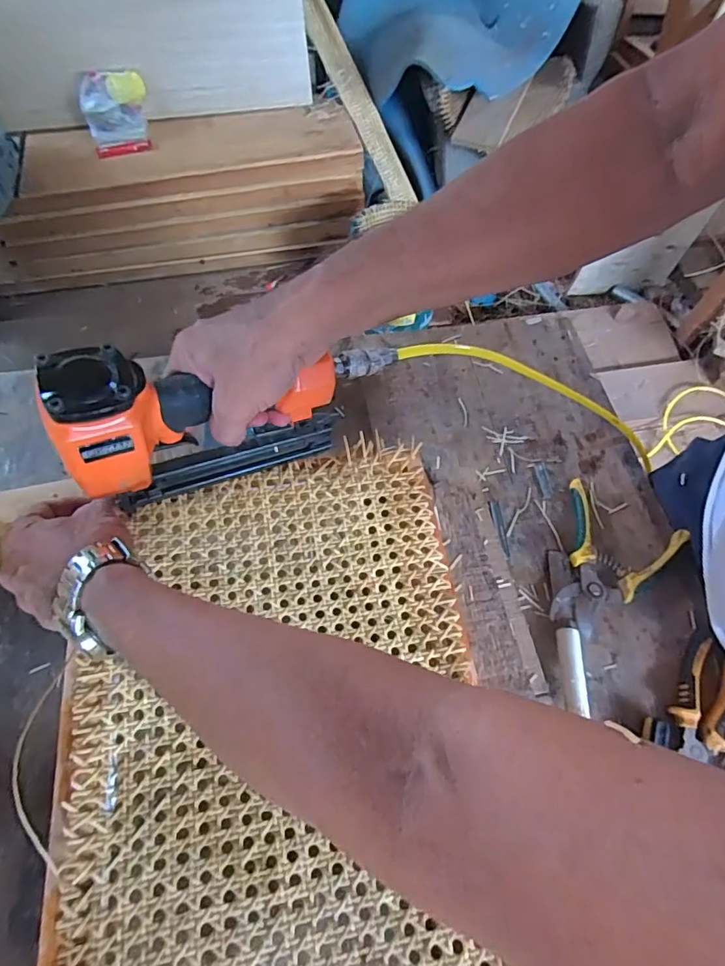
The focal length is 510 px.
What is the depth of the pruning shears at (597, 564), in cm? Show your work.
Opposite edges: (551, 618), (688, 535)
Physical size across the view ≈ 17.8 cm
Apparent size = √((688 − 551)² + (618 − 535)²) = 160 px
Distance = focal length × physical size / apparent size = 510 × 17.8 / 160 = 56.7 cm
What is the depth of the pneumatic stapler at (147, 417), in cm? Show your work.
Opposite edges: (41, 357), (391, 364)
Physical size across the view ≈ 27.0 cm
Apparent size = √((391 − 41)² + (364 − 357)²) = 350 px
Distance = focal length × physical size / apparent size = 510 × 27.0 / 350 = 39.3 cm
